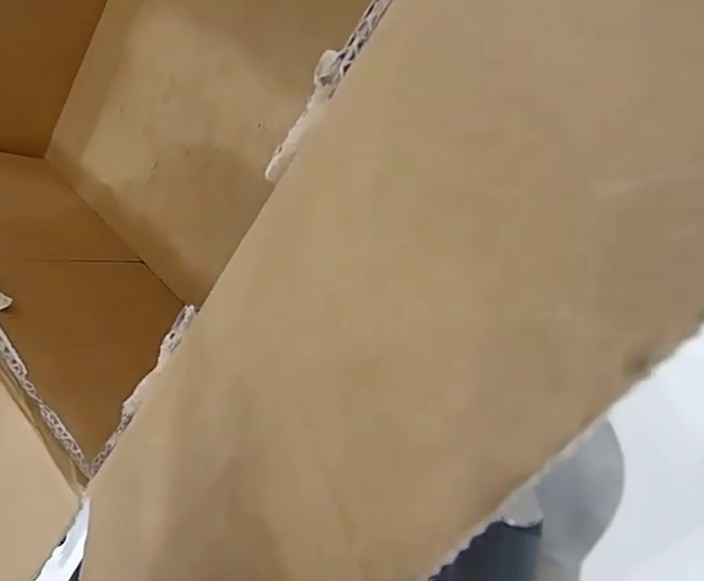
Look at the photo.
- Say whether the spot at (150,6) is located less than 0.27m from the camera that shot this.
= No
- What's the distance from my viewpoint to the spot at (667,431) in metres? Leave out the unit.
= 0.275
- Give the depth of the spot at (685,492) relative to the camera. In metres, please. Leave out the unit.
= 0.273
